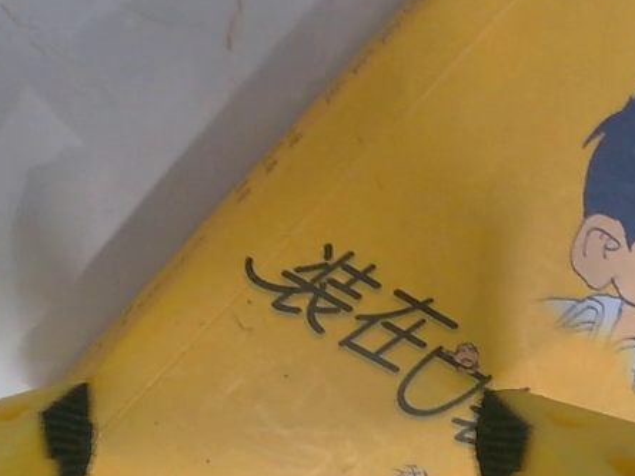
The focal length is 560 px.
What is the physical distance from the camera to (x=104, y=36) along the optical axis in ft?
0.28

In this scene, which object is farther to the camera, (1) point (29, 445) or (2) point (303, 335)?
(2) point (303, 335)

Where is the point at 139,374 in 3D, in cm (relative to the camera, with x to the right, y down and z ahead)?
(-3.0, 2.3, 9.4)

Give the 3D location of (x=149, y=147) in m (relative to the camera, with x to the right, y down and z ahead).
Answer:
(-0.028, -0.015, 0.092)

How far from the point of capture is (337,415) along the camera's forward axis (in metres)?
0.10

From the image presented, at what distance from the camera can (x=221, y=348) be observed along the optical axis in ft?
0.31

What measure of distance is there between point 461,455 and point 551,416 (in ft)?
0.10

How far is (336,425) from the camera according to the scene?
102 mm

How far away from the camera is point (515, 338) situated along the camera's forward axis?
0.332 ft

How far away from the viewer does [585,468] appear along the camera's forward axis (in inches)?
2.71

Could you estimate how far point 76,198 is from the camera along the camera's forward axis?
0.09 meters

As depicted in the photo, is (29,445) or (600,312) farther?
(600,312)

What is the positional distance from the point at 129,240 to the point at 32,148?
0.86 inches

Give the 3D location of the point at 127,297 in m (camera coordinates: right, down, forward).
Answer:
(-0.034, 0.011, 0.099)

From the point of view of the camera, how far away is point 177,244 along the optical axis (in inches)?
3.80

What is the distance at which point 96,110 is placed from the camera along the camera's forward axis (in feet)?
0.29

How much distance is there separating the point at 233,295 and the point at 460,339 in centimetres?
4.0

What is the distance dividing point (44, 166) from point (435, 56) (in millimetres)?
65

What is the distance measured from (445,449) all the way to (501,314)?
28mm

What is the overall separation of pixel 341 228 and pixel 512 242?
0.095 ft

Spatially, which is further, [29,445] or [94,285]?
[94,285]
